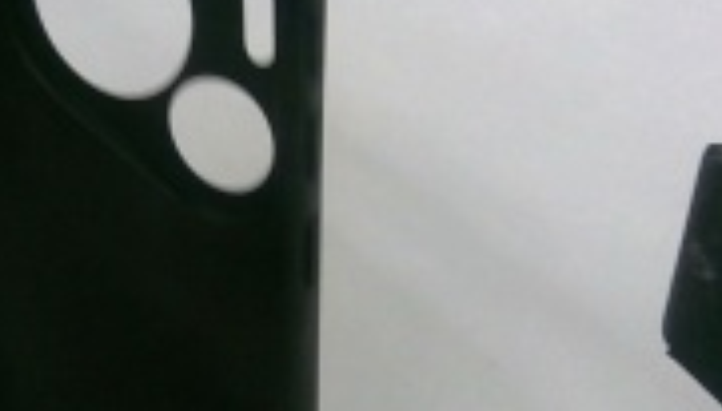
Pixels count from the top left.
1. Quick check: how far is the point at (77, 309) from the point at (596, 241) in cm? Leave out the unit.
18.3
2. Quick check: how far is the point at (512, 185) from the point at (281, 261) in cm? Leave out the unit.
18.9
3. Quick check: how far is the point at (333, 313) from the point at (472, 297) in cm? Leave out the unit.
4.1
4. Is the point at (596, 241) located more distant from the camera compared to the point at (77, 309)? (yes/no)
Yes
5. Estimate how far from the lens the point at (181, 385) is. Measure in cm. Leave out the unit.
13.8
